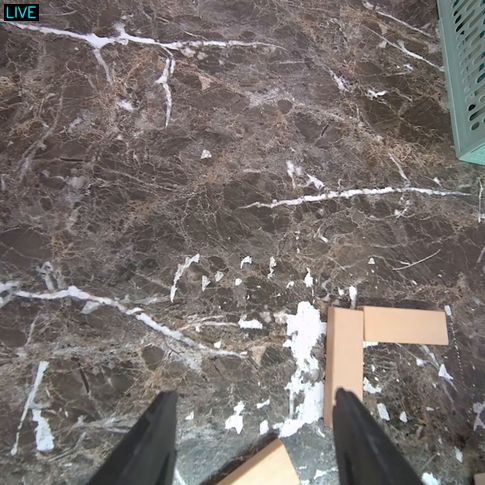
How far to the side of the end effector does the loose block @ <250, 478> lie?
4 mm to the left
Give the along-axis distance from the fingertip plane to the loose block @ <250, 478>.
58 mm
